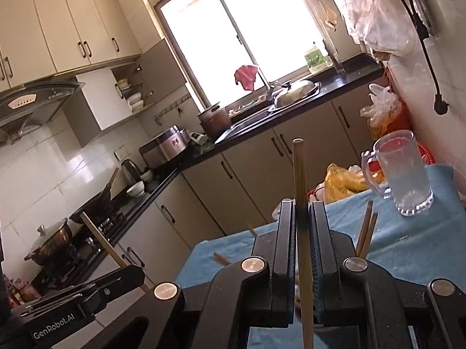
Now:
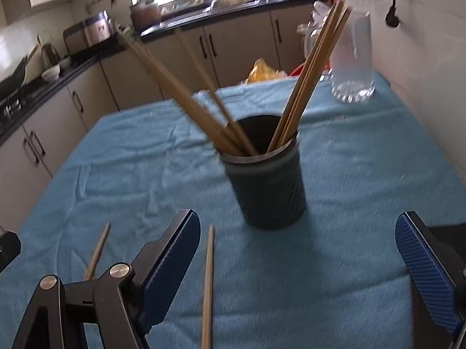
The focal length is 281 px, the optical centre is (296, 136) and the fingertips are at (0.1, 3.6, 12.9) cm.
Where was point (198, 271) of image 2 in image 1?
out of view
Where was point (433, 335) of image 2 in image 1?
out of view
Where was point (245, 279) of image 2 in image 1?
out of view
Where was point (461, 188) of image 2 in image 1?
out of view
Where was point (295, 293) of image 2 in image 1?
out of view
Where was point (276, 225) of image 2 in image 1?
out of view
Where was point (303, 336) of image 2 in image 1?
out of view
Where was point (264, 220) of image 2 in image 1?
[343, 348]
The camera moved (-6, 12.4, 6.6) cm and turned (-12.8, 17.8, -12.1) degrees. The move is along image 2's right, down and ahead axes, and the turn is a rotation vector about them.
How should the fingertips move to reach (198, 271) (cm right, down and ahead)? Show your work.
Match in image 1: out of view, so can't triangulate
Depth ≈ 25.0 cm
Right of the camera ≈ -10.1 cm
Down from the camera ≈ 13.8 cm
Offset = (right, down, depth) - fingertips = (-10.1, 13.8, 25.0) - (0.1, 3.6, 12.9) = (-10.2, 10.2, 12.1) cm
Between the fingers? no
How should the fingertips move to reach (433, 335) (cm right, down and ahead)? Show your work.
Match in image 1: out of view, so can't triangulate
Depth ≈ 15.8 cm
Right of the camera ≈ 10.6 cm
Down from the camera ≈ 15.5 cm
Offset = (right, down, depth) - fingertips = (10.6, 15.5, 15.8) - (0.1, 3.6, 12.9) = (10.5, 11.9, 2.9) cm
Between the fingers? no
